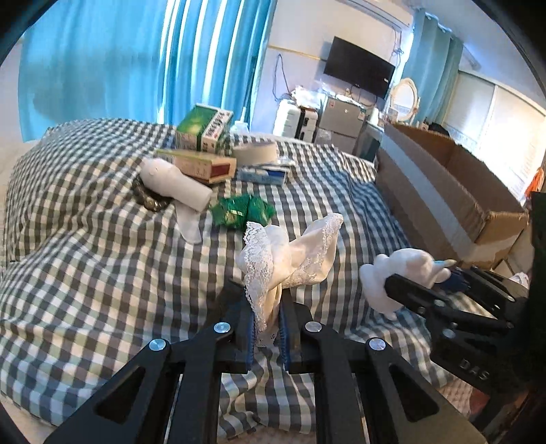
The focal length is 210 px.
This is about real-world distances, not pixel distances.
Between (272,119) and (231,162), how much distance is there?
1822 mm

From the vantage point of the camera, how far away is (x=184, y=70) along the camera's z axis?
141.9 centimetres

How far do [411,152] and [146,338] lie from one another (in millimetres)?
412

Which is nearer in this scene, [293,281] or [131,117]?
[293,281]

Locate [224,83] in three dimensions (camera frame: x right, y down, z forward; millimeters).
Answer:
(-377, -1377, 1563)

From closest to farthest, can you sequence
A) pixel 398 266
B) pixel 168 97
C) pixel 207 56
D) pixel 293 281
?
1. pixel 293 281
2. pixel 398 266
3. pixel 207 56
4. pixel 168 97

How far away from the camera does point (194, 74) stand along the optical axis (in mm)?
1472

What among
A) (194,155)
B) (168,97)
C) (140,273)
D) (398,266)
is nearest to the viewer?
(398,266)

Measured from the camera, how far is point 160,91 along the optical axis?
1.459 m

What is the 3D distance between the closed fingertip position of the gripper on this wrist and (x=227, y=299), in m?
0.078

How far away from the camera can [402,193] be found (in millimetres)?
292

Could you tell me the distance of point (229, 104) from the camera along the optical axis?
1712mm

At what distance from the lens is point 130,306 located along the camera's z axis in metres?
0.159

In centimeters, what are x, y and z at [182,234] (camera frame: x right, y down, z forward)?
(-9.0, 0.2, 21.8)

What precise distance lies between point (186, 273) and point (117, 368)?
11.8cm

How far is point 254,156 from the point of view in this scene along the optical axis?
12.98 inches

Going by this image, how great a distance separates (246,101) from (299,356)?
2096 mm

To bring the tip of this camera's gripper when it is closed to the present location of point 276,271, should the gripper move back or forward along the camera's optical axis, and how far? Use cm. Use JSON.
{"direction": "back", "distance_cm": 4.1}

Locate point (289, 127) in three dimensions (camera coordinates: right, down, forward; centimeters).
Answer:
(19.3, -83.5, 151.9)

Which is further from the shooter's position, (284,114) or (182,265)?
(284,114)

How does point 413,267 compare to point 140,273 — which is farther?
point 140,273

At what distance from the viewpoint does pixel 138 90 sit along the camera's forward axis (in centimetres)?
112.6

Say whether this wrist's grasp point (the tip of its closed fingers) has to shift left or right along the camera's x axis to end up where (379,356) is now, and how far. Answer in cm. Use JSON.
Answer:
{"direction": "right", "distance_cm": 4.0}

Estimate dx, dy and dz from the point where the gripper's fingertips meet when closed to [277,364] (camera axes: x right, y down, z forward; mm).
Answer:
(12, 90, 41)

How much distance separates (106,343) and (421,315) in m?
0.229

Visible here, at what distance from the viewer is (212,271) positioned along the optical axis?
20.9cm

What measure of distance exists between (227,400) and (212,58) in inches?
85.47
